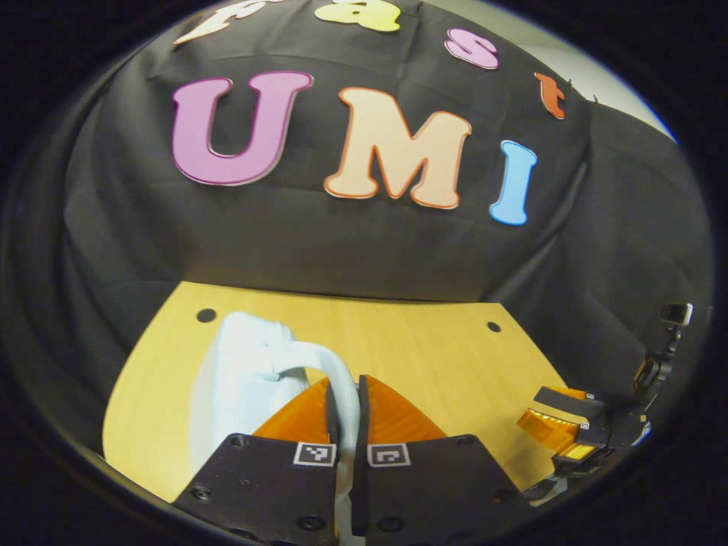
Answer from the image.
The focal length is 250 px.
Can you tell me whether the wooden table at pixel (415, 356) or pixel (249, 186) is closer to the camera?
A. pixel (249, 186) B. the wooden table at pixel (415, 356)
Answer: A
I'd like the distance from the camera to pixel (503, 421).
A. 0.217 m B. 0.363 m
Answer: B
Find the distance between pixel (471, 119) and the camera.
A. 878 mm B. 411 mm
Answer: B
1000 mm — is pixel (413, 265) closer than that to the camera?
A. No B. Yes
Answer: B
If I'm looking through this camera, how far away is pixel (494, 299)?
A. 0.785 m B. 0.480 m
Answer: A
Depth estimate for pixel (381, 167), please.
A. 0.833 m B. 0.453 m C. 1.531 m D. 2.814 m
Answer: B
